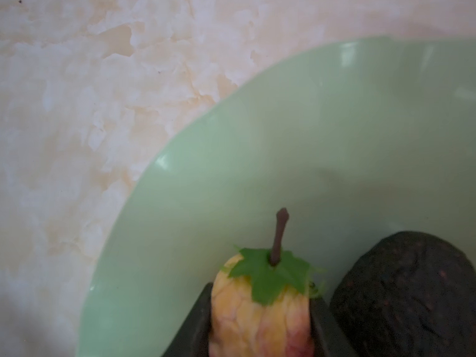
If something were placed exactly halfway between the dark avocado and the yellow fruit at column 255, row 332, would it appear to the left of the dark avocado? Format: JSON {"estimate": "yes"}
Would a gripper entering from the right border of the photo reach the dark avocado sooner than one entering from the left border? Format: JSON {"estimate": "yes"}
